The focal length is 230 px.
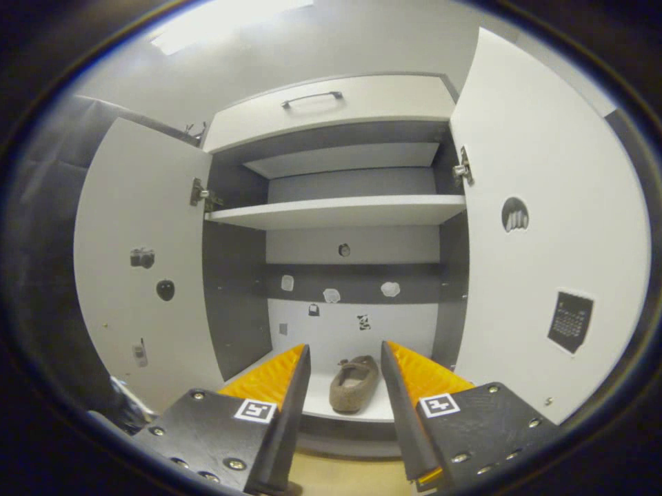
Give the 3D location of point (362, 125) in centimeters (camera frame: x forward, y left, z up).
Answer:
(31.8, -5.1, 23.6)

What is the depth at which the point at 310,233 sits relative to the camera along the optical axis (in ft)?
2.037

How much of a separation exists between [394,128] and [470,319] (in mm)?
366

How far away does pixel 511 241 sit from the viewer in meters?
0.157

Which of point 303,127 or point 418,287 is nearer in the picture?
point 303,127

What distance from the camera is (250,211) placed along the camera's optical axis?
0.390 m

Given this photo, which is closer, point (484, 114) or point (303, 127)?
point (484, 114)

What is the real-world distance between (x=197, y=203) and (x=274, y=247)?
0.304m

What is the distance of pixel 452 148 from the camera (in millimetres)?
299

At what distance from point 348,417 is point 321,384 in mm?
170

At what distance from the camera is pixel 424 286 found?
526mm

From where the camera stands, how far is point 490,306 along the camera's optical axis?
192 mm

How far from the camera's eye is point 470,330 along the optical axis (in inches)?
9.25

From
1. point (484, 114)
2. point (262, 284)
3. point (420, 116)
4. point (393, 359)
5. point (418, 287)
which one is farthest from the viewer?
point (262, 284)

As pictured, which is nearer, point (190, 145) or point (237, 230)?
point (190, 145)

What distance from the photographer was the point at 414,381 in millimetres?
85

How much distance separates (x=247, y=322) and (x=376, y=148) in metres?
0.578

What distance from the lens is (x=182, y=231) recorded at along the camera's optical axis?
1.123ft

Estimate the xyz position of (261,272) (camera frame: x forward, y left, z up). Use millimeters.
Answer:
(617, 205, -80)

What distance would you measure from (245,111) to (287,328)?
2.193 feet

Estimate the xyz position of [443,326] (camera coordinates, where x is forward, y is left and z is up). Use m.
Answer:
(0.435, -0.262, -0.208)

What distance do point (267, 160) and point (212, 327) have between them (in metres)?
0.457

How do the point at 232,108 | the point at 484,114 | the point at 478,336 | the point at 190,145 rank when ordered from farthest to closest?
1. the point at 232,108
2. the point at 190,145
3. the point at 478,336
4. the point at 484,114
